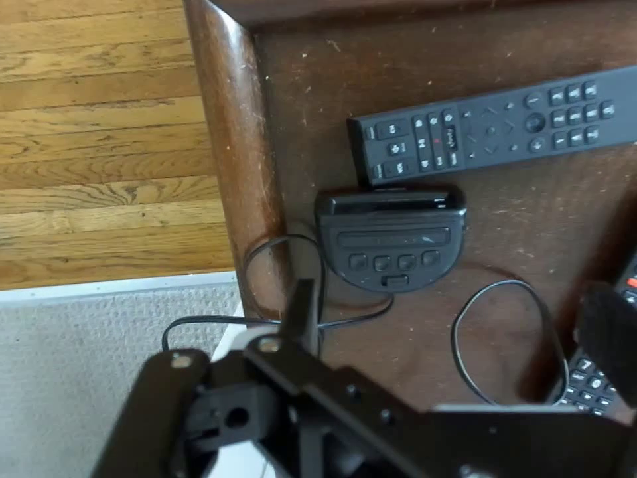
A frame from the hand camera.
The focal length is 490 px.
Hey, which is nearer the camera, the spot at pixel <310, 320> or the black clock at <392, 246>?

The spot at pixel <310, 320>.

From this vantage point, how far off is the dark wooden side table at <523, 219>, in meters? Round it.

Around 0.33 meters.

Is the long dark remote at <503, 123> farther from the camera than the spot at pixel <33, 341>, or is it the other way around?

The spot at pixel <33, 341>.

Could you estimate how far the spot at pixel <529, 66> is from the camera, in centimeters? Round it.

Around 30 centimeters.

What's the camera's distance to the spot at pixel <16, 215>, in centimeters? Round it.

Around 110 centimeters.

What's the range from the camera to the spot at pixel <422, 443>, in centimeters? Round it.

Around 7 centimeters.

